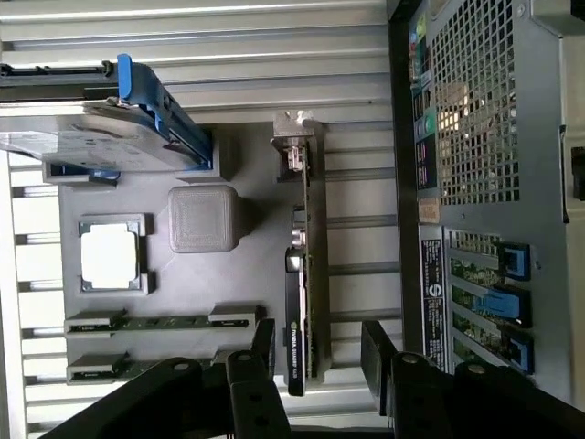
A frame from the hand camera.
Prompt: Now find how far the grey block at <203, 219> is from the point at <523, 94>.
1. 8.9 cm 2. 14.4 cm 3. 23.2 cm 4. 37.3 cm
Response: 2

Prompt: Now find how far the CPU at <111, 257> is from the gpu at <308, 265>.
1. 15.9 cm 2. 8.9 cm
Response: 1

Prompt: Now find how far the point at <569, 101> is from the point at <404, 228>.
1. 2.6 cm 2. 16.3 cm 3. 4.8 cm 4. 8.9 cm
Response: 2

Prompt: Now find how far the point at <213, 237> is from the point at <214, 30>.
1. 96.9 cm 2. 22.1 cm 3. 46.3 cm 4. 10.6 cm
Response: 2

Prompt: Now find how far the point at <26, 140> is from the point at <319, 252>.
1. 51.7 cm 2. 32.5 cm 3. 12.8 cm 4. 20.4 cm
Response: 4

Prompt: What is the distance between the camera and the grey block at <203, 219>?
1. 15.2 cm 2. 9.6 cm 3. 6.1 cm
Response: 1

